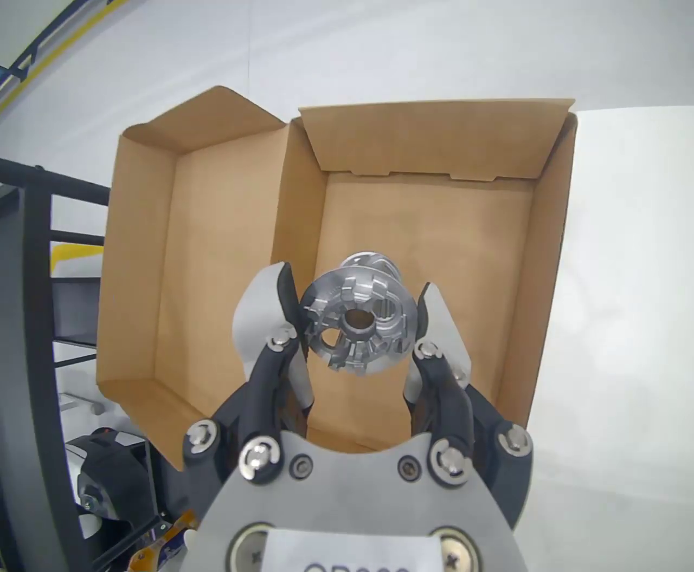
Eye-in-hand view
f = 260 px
**Distance of pixel (471, 426) from the lens (cm)? No need to be exact. Number only.**
7

**How far apart, point to point, are pixel (201, 498) and pixel (306, 223) (cm)? No need to be exact. Number only.**
23

**Could you estimate how far pixel (310, 164) is from the camera (cm)? No need to be exact. Number only.**
25

**Find the depth of pixel (306, 223). In cm, please. No need to be exact. Number only.**
26

**What is the distance between pixel (589, 474) and pixel (160, 444), measured point to point (cm)? No need to be exact. Number only.**
39

